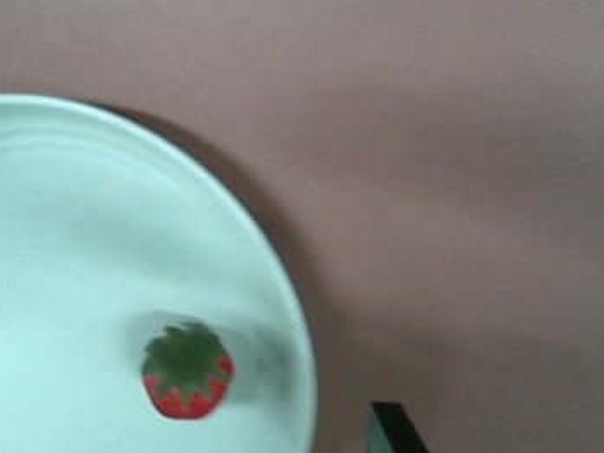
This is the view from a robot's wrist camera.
To turn away from the plate @ (7,247), should the wrist camera pan right or left?
Answer: right
Is a right pan the correct fix for the strawberry @ (186,369) being off-centre?
Answer: no
